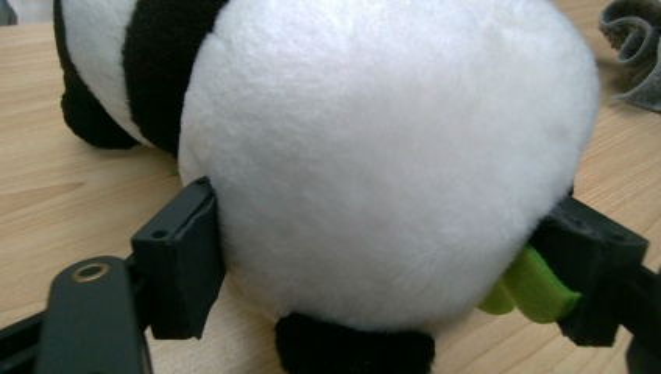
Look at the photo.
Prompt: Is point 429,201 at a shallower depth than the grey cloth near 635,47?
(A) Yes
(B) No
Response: (A) Yes

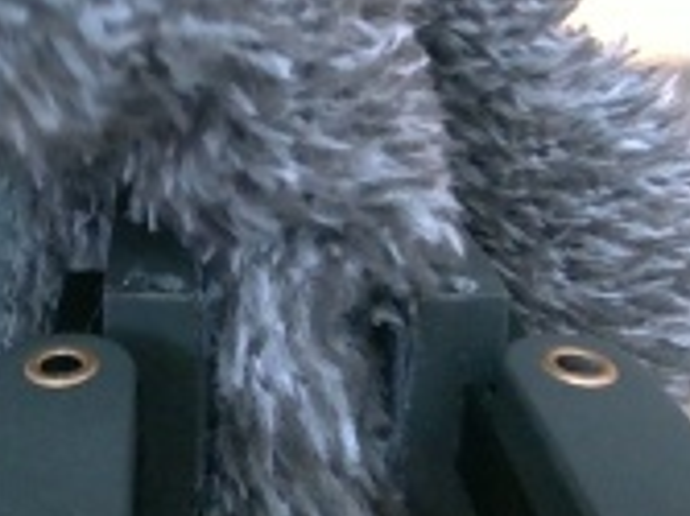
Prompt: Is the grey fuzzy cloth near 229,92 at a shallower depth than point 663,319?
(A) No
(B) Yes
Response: (B) Yes

